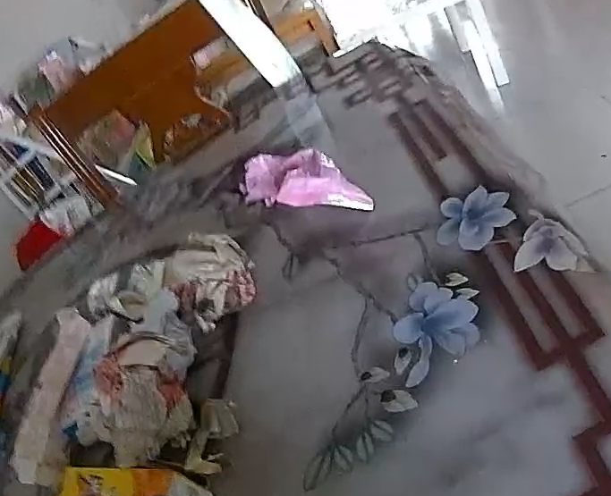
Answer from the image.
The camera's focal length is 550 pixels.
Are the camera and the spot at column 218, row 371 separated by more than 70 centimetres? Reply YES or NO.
NO
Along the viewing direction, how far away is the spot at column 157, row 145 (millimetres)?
The depth is 885 millimetres.
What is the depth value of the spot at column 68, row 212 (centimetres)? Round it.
Depth: 125 centimetres.
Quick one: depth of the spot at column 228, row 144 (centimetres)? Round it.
Approximately 74 centimetres.
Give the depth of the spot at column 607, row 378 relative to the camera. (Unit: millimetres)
231 millimetres.
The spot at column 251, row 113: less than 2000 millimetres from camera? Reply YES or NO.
YES
